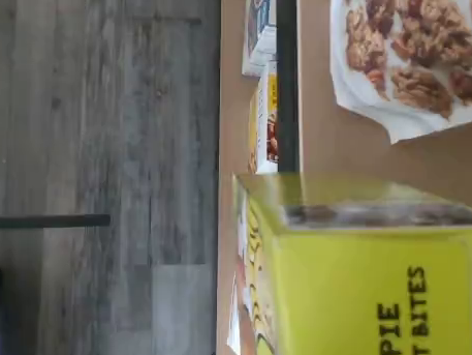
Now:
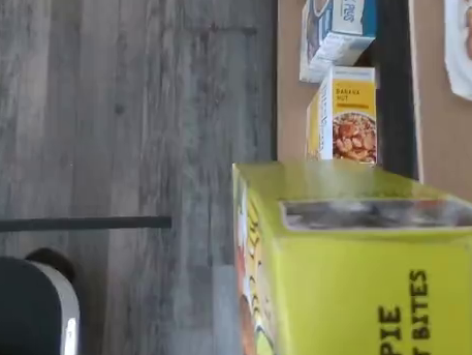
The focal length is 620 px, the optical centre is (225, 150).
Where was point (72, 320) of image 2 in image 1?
out of view
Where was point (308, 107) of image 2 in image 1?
[250, 101]
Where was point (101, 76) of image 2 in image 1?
[37, 67]
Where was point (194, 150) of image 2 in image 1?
[135, 145]
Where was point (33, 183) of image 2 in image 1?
out of view
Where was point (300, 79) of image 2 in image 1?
[242, 72]
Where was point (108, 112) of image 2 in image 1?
[45, 105]
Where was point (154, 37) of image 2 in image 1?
[94, 27]
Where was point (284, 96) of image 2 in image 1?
[227, 90]
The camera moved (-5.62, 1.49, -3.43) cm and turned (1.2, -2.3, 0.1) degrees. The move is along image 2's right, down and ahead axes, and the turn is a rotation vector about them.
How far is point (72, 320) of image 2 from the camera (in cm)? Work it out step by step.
Match in image 1: out of view, so can't triangulate
Depth: about 73.0 cm
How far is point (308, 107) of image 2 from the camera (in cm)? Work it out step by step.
Match in image 1: (250, 101)
Lens distortion: small
Corrected for the turn = (250, 101) rotated by (-1.2, 2.3, -0.1) degrees = (275, 114)
Parallax in x = 275 - 308 = -33 px
Pixels from centre = 275 - 225 = 50 px
Depth = (focal length * move right - pixels from centre * move ahead) / parallax = (620 * (-5.62) - 50 * (-3.43)) / (-33) = (-3484.4 - (-171.5)) / (-33) = -3312.9 / (-33) = 100.4 cm
